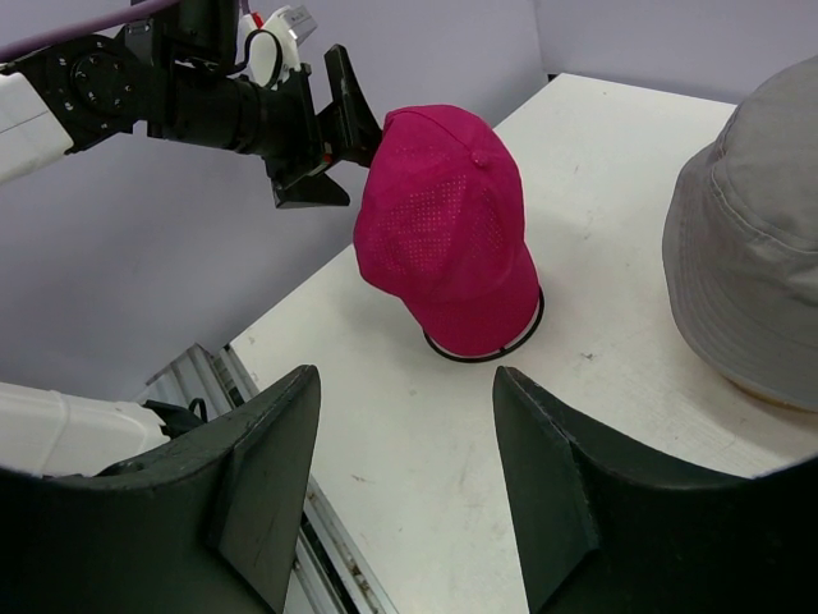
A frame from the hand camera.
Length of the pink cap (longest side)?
248 mm.

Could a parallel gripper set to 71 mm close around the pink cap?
No.

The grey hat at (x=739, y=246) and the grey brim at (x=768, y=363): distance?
95 mm.

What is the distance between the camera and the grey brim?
342 mm.

